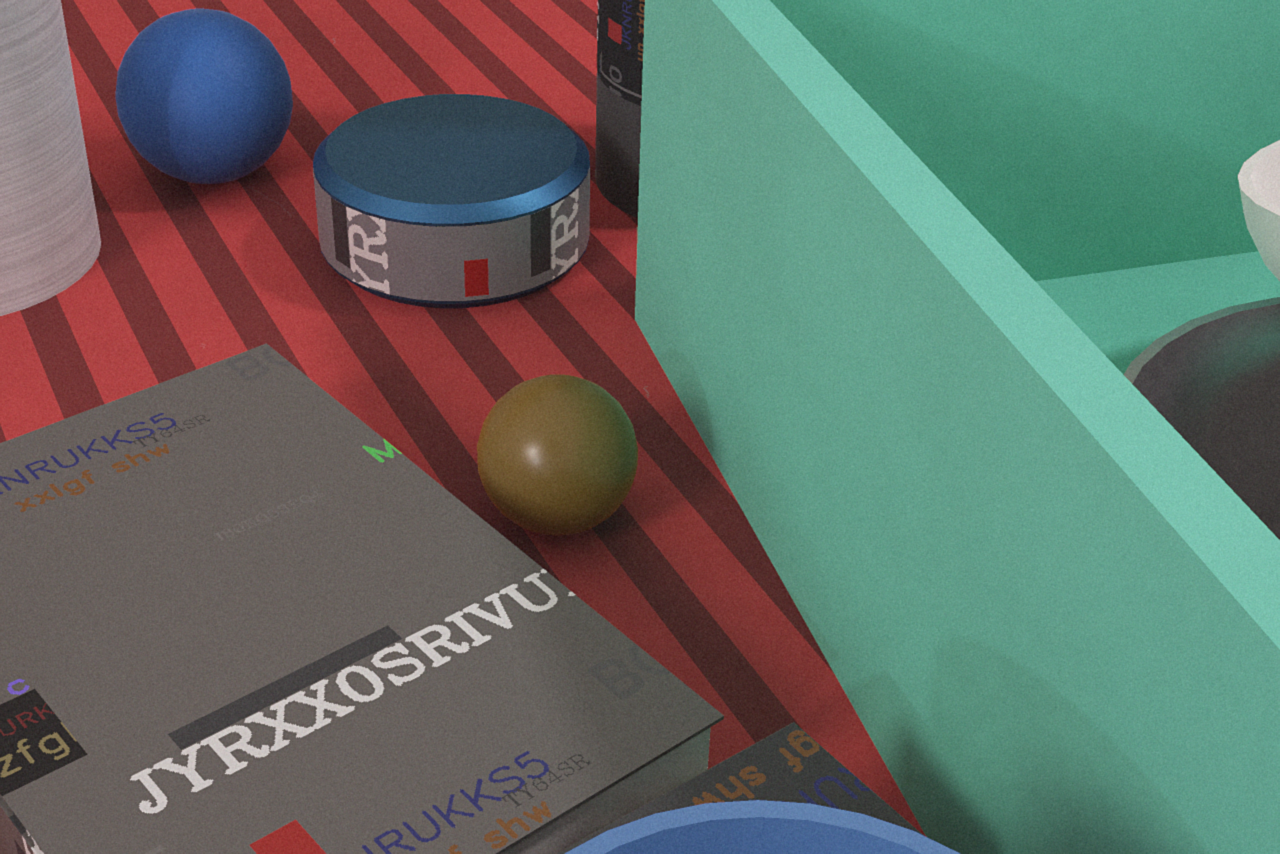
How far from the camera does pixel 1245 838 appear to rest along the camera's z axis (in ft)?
0.81

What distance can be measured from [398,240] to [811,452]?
0.561 feet

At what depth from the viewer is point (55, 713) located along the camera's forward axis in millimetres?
344

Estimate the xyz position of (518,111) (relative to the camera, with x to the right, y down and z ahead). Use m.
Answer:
(-0.039, -0.101, 0.562)

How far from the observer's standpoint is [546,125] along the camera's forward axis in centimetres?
55.4

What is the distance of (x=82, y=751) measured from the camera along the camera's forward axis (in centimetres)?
33.6

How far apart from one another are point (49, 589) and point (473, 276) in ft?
0.60

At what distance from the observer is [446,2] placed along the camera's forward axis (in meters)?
0.73

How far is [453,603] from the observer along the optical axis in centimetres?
37.4

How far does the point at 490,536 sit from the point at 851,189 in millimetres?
112

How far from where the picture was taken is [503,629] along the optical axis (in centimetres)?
36.8

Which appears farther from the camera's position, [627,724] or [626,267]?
[626,267]

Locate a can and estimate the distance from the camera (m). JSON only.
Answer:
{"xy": [452, 200], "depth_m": 0.511}

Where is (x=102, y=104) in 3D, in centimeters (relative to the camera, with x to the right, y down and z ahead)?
(-19.5, -11.7, 63.9)

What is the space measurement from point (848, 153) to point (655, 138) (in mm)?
135

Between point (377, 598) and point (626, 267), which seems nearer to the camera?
point (377, 598)

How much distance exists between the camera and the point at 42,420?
475 mm

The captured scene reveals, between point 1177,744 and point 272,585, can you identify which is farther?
point 272,585
